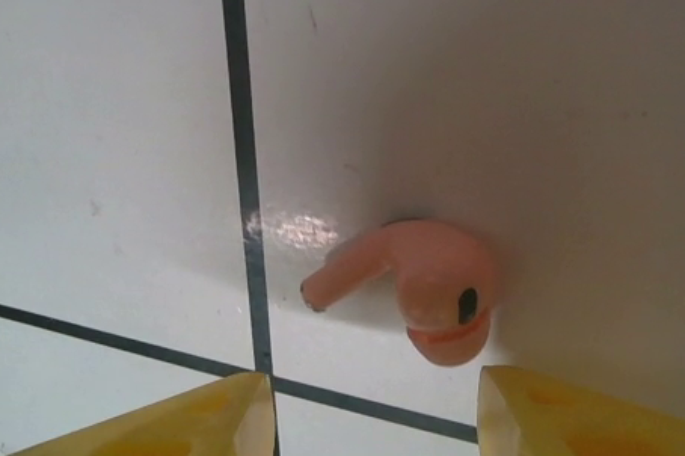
(1) remaining gripper advance to the white tile?
Solution: 0.3 in
(2) Compute the distance between the fingertips and the small salmon-pink plastic earbud.
Solution: 0.9 in
(3) In the left-right direction, how far is the white tile from the fingers?
Solution: right 1.1 in
(4) up/down in my cam frame to face the white tile
Solution: up
